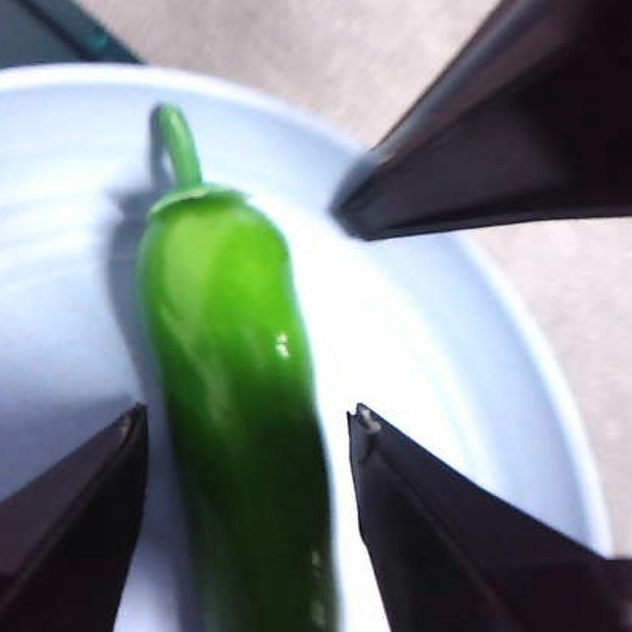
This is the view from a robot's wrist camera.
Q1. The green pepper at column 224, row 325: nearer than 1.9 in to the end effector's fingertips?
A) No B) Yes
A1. B) Yes

